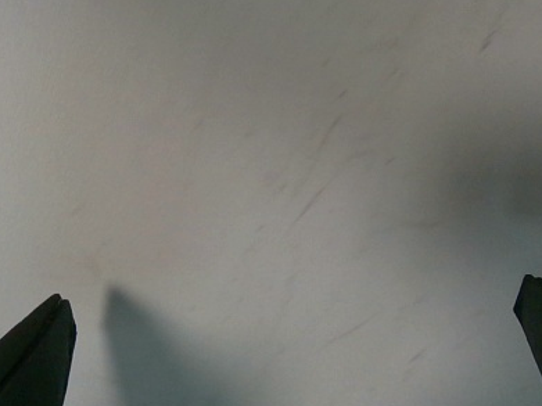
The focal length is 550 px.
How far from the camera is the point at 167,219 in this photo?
10.5 centimetres

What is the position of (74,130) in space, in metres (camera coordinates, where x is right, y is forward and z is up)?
(-0.037, 0.100, 0.013)

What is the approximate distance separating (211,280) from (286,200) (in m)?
0.022

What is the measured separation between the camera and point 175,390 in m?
0.113

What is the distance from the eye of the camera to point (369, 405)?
121 millimetres

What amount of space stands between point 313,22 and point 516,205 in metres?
0.056

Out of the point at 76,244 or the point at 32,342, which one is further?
the point at 76,244

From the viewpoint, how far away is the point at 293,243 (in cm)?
11.0

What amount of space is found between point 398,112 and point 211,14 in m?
0.041

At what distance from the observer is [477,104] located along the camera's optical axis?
0.112m

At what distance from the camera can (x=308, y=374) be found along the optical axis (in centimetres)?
11.7

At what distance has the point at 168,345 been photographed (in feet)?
0.364

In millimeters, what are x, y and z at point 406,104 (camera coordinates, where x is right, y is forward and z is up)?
(26, 110, 19)

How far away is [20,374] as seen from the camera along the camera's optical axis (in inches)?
3.05

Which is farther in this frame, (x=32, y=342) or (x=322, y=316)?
(x=322, y=316)

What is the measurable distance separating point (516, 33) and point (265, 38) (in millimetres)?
50

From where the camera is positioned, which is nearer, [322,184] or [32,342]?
[32,342]

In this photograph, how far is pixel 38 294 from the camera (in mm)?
106

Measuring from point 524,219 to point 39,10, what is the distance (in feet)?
0.340

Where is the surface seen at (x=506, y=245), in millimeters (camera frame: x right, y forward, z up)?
(49, 119, -9)

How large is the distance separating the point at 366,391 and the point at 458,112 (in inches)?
2.40
